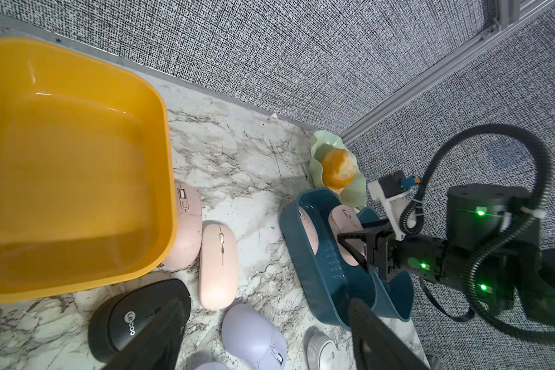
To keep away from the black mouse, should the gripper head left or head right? right
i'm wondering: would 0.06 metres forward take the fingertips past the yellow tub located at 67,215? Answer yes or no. No
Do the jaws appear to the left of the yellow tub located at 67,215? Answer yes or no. No
